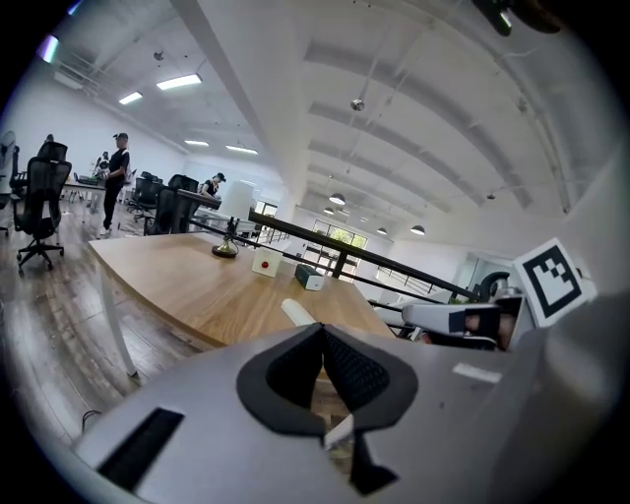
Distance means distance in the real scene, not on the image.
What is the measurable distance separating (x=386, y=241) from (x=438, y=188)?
10.802 ft

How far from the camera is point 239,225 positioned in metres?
2.477

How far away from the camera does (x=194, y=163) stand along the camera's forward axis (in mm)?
4552

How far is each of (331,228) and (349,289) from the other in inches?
221.36

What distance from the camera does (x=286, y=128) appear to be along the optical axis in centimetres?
230.1

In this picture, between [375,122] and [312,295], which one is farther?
[375,122]

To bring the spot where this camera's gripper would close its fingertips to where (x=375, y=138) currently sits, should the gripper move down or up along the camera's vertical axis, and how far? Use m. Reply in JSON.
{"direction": "up", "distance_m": 2.681}

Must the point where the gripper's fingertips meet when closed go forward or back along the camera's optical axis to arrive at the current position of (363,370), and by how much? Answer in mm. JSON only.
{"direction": "back", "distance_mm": 48}

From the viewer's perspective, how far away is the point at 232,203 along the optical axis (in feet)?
2.075

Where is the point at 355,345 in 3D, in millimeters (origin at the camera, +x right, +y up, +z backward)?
(22, -53, -75)

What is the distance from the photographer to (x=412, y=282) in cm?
507.2

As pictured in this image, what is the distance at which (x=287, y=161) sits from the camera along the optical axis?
324.7 centimetres

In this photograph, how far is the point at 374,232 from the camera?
247.44 inches

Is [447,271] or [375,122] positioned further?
[447,271]

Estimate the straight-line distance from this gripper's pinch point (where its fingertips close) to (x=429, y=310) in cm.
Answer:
10.4

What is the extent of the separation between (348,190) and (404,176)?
219.4 centimetres

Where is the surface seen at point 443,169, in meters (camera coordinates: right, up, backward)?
(3.201, 2.073, -2.786)

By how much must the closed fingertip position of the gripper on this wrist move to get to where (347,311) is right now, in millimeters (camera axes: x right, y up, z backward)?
(123, -198, -481)

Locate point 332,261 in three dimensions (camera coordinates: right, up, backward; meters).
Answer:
(0.707, -0.440, -6.683)

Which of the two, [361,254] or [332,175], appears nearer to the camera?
[361,254]

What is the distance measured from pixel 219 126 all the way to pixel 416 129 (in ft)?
17.517

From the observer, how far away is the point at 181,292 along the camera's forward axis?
311 millimetres

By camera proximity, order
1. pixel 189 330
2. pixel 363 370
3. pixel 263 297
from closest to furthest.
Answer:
pixel 363 370 → pixel 189 330 → pixel 263 297

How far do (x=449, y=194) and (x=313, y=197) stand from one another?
4.932m

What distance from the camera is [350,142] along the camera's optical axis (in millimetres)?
3216

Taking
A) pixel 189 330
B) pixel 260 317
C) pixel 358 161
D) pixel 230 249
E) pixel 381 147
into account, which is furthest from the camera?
pixel 358 161

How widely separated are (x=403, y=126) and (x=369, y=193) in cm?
281.3
